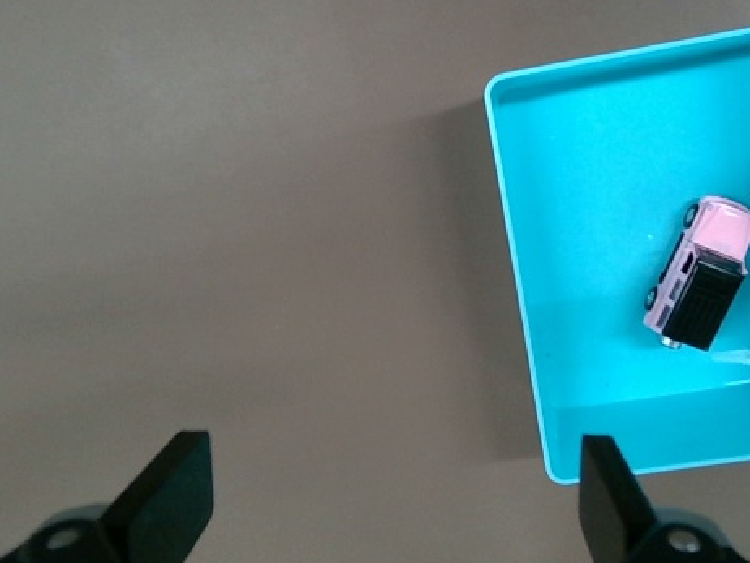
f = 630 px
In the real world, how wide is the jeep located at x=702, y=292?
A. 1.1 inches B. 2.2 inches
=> B.
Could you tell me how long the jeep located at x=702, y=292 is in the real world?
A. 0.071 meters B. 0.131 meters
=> B.
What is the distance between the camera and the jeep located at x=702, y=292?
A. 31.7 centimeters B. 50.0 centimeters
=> B.
